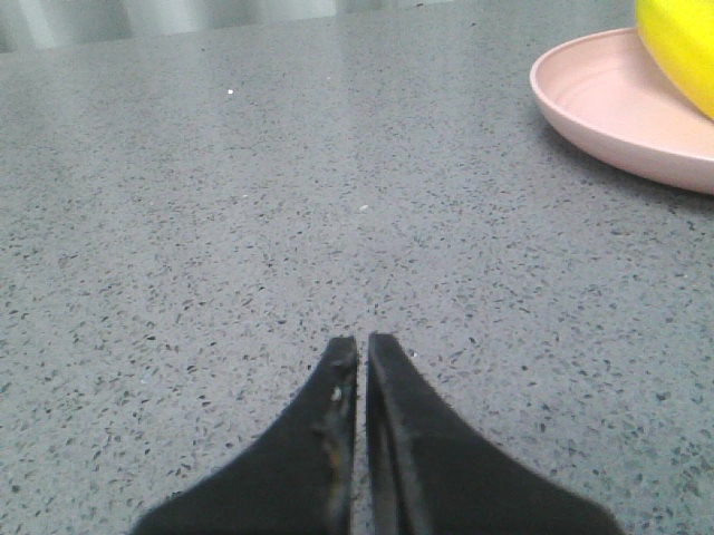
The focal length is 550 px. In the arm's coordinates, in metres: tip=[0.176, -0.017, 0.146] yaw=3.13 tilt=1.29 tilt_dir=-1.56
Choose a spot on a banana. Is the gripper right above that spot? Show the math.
Banana: pixel (675, 28)
Spot straight below the gripper: (360, 496)
Offset right in the picture ≈ 0.164 m
Offset up in the picture ≈ 0.221 m
Picture right, in the arm's axes = (cos(yaw), sin(yaw)) = (cos(3.13), sin(3.13)) = (-1.000, 0.012)
Picture up, in the arm's axes = (-sin(yaw), cos(yaw)) = (-0.012, -1.000)
Move = offset right * picture right + offset up * picture up = 0.164 * (-1.000, 0.012) + 0.221 * (-0.012, -1.000) = (-0.167, -0.219) m
Target = tip + move = (0.176, -0.017) + (-0.167, -0.219) = (0.009, -0.236) m
Length of the move = sqrt((-0.167)^2 + (-0.219)^2) = 0.275 m
Lined up (within 0.02 m)? 0.275 >= 0.02, so no
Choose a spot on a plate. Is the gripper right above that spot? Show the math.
Plate: pixel (604, 94)
Spot straight below the gripper: (360, 496)
Offset right in the picture ≈ 0.143 m
Offset up in the picture ≈ 0.238 m
Picture right, in the arm's axes = (cos(yaw), sin(yaw)) = (cos(3.13), sin(3.13)) = (-1.000, 0.012)
Picture up, in the arm's axes = (-sin(yaw), cos(yaw)) = (-0.012, -1.000)
Move = offset right * picture right + offset up * picture up = 0.143 * (-1.000, 0.012) + 0.238 * (-0.012, -1.000) = (-0.146, -0.236) m
Target = tip + move = (0.176, -0.017) + (-0.146, -0.236) = (0.030, -0.253) m
Length of the move = sqrt((-0.146)^2 + (-0.236)^2) = 0.278 m
Lined up (within 0.02 m)? 0.278 >= 0.02, so no
